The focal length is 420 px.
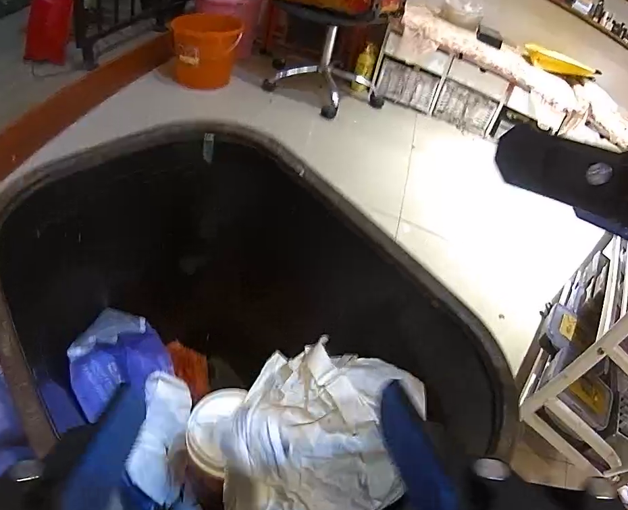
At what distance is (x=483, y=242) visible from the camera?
129.7cm

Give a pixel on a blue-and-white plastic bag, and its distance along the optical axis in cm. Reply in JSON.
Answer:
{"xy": [113, 361], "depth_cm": 31.7}

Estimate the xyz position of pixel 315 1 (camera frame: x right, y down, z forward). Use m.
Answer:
(0.030, -0.909, 1.292)

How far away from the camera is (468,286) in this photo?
114.2 centimetres

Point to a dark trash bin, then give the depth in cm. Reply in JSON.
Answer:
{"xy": [484, 341], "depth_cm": 20.9}

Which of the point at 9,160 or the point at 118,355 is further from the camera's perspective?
the point at 9,160

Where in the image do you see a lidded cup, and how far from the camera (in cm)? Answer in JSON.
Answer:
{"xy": [211, 432], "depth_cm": 26.2}

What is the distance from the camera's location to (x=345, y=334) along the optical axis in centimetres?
29.3

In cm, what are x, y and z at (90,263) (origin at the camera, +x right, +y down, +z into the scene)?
(-17.4, 0.5, 29.3)

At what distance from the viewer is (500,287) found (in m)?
1.178

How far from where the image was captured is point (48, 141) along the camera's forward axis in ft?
3.915

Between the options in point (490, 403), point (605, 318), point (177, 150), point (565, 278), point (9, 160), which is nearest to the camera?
point (490, 403)

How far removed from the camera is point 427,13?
1.682 meters

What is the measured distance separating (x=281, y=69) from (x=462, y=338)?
187.7 cm

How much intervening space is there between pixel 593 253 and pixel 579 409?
47.9 cm

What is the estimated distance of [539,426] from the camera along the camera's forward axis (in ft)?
2.347

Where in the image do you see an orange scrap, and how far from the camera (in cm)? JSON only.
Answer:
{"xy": [190, 361], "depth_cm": 43.5}

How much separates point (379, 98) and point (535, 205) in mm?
811

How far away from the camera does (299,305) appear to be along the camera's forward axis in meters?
0.326

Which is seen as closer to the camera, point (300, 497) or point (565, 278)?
point (300, 497)

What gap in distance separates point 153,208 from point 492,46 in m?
1.832
